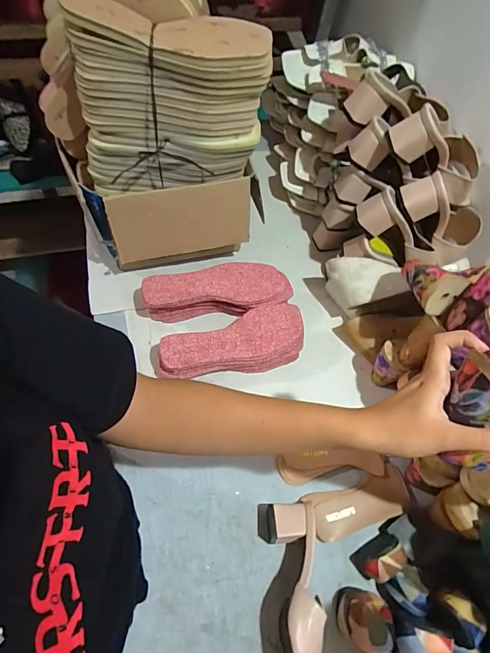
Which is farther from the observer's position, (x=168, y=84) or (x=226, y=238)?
(x=226, y=238)

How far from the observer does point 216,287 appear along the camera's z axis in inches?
25.88

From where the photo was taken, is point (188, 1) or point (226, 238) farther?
point (226, 238)

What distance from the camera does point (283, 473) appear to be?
0.581m

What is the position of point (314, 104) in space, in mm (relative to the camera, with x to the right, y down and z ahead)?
(128, -410, 736)

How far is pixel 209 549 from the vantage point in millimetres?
524

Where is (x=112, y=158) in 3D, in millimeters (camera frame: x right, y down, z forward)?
(-192, -241, 558)

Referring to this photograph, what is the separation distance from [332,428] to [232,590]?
33.6 cm

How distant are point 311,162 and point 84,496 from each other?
74.5 cm

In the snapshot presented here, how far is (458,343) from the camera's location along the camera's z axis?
1.077 feet

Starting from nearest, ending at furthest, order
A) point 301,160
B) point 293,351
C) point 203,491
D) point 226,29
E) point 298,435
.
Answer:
point 298,435 < point 226,29 < point 203,491 < point 293,351 < point 301,160

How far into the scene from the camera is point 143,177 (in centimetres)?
59.4

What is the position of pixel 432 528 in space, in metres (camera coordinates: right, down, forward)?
(0.269, 0.291, 0.543)

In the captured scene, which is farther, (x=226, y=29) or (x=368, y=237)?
(x=368, y=237)

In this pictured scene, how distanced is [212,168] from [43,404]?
46.0 cm

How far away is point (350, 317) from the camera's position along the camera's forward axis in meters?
0.692

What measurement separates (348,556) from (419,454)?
340 mm

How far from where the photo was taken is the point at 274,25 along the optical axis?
1062 millimetres

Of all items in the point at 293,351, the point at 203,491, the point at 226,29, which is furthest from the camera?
the point at 293,351

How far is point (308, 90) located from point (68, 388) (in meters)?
0.777

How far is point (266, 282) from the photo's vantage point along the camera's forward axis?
26.59 inches

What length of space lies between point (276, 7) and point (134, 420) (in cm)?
120.6

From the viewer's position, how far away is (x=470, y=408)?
30.6 cm
